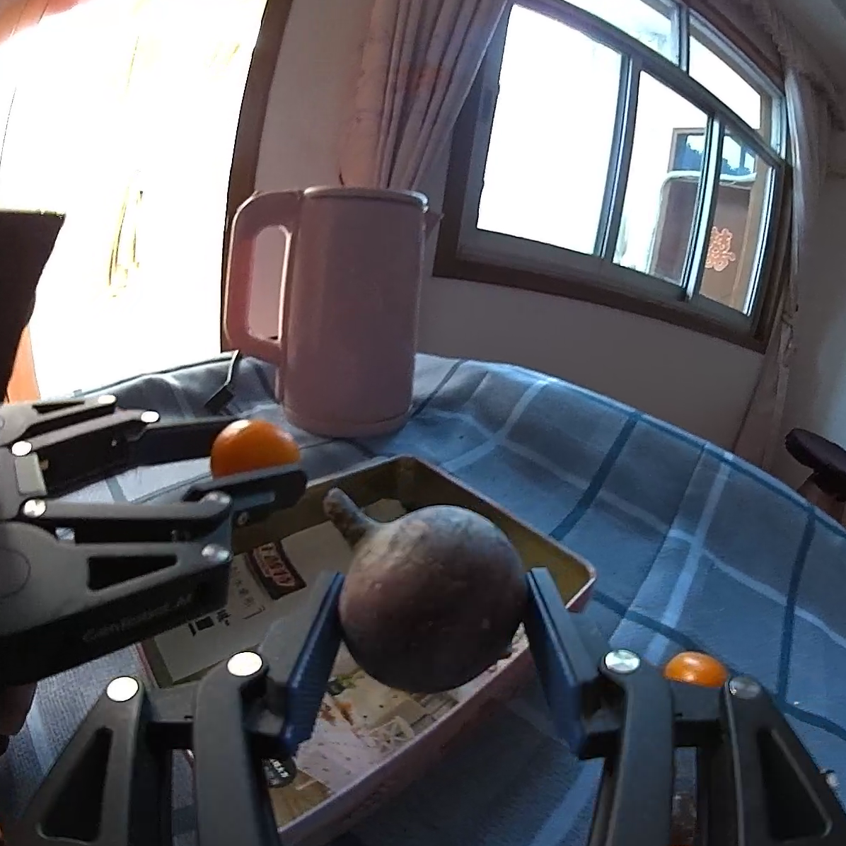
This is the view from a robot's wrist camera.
[INFO] gripper opening for the dark fruit located at <434, 593>: 4 centimetres
[INFO] the dark fruit located at <434, 593> depth from viewpoint: 9 centimetres
